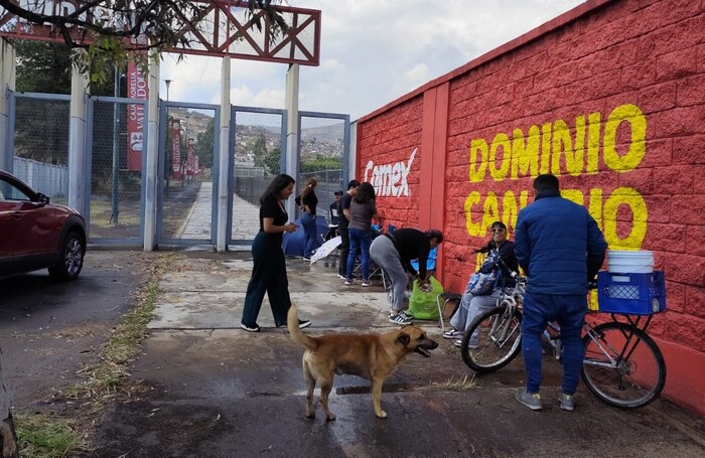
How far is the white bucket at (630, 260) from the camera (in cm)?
407.8
